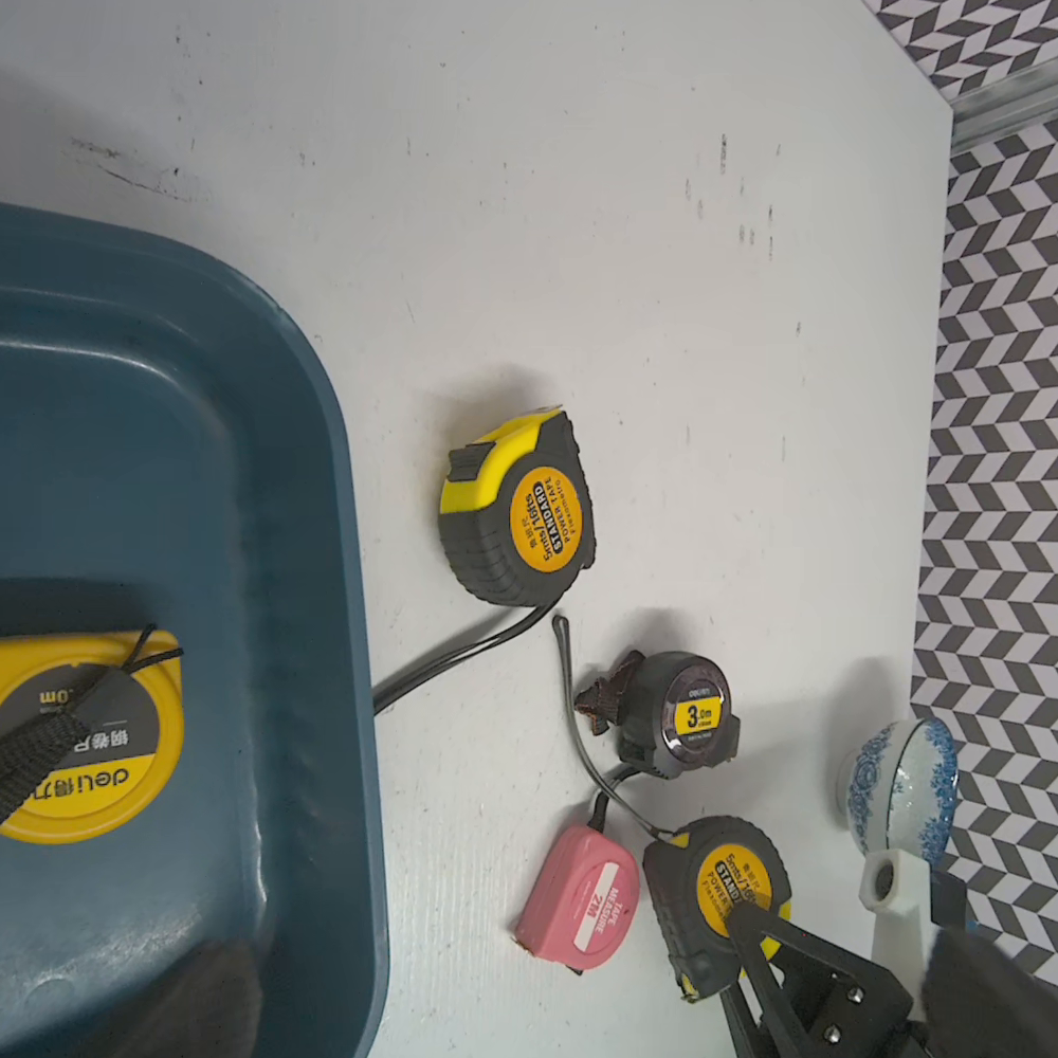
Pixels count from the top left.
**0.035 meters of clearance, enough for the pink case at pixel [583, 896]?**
Nope

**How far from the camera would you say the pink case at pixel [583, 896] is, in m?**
The pink case at pixel [583, 896] sits about 0.347 meters away.

